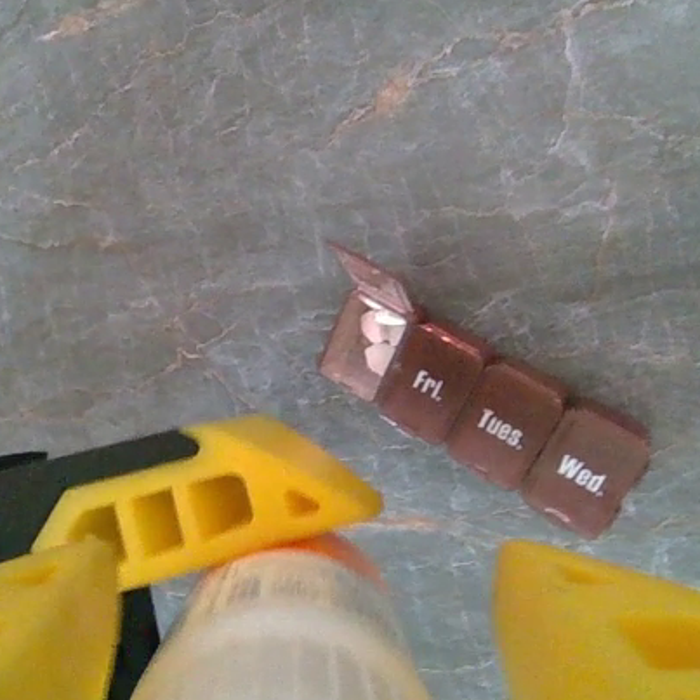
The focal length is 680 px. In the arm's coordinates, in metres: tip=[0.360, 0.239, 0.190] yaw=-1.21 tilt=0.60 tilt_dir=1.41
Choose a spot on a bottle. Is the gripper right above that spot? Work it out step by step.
Bottle: pixel (282, 662)
Where the gripper would land: (306, 572)
Gap right in the image ≈ 0.007 m, after correcting for the viewing angle (in raw pixels, the point is left of the landing spot)
Gap up in the image ≈ -0.001 m
Image right, in the arm's axes = (cos(yaw), sin(yaw)) = (cos(-1.21), sin(-1.21)) = (0.353, -0.936)
Image up, in the arm's axes = (-sin(yaw), cos(yaw)) = (0.936, 0.353)
Move = gap right * image right + gap up * image up = 0.007 * (0.353, -0.936) + (-0.001) * (0.936, 0.353) = (0.002, -0.007) m
New position = tip + move = (0.360, 0.239) + (0.002, -0.007) = (0.362, 0.232) m
Distance to move = sqrt(0.002^2 + (-0.007)^2) = 0.007 m
Lined up (within 0.02 m)? 0.007 < 0.02, so yes
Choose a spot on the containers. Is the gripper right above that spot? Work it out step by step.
Containers: pixel (488, 410)
Where the gripper would land: (306, 572)
Gap right in the image ≈ -0.016 m, after correcting for the viewing angle (in raw pixels, the point is right of the landing spot)
Gap up in the image ≈ -0.020 m, after correcting for the viewing angle (in raw pixels, the point is above the landing spot)
Image right, in the arm's axes = (cos(yaw), sin(yaw)) = (cos(-1.21), sin(-1.21)) = (0.353, -0.936)
Image up, in the arm's axes = (-sin(yaw), cos(yaw)) = (0.936, 0.353)
Move = gap right * image right + gap up * image up = -0.016 * (0.353, -0.936) + (-0.020) * (0.936, 0.353) = (-0.024, 0.008) m
New position = tip + move = (0.360, 0.239) + (-0.024, 0.008) = (0.336, 0.247) m
Distance to move = sqrt((-0.024)^2 + 0.008^2) = 0.025 m
Lined up (within 0.02 m)? 0.025 >= 0.02, so no
